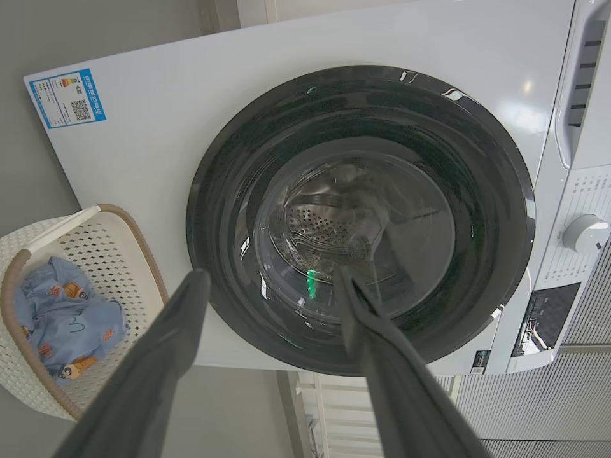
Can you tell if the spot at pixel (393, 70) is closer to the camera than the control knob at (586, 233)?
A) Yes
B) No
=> A) Yes
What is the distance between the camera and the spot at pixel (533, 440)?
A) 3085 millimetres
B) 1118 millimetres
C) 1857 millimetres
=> C) 1857 millimetres
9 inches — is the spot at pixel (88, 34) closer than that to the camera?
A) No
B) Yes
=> A) No
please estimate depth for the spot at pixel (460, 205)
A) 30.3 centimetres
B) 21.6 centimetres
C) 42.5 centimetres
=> C) 42.5 centimetres
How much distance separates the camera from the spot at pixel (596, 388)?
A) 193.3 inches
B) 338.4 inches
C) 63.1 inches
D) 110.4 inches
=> C) 63.1 inches
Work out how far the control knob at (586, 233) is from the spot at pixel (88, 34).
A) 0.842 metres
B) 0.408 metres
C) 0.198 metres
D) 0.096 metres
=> A) 0.842 metres
